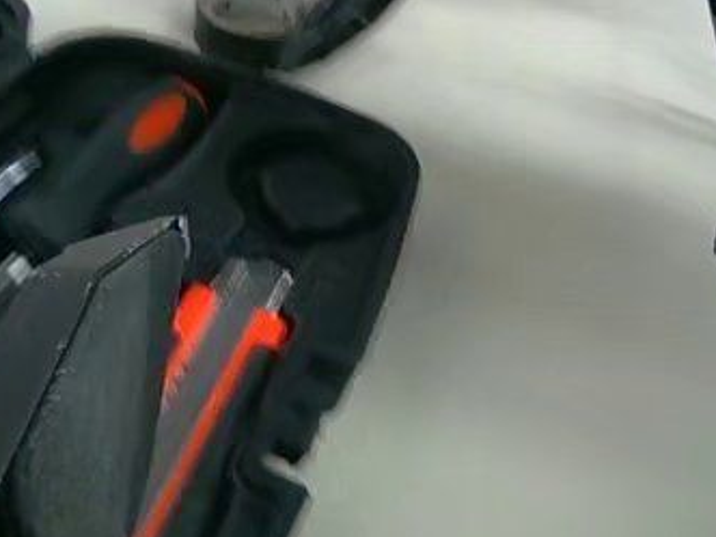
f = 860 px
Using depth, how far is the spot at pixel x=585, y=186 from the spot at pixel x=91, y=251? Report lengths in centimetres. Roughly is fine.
Looks like 25cm.
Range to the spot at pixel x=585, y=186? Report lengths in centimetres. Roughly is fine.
Estimated at 31cm.
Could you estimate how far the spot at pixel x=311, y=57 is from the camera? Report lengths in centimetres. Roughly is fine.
Roughly 32cm.
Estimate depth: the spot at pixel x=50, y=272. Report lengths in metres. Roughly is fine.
Around 0.08m.
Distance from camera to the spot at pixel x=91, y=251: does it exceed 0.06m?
Yes
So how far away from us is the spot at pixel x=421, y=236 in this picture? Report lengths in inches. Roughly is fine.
The camera is 11in from the spot at pixel x=421, y=236.
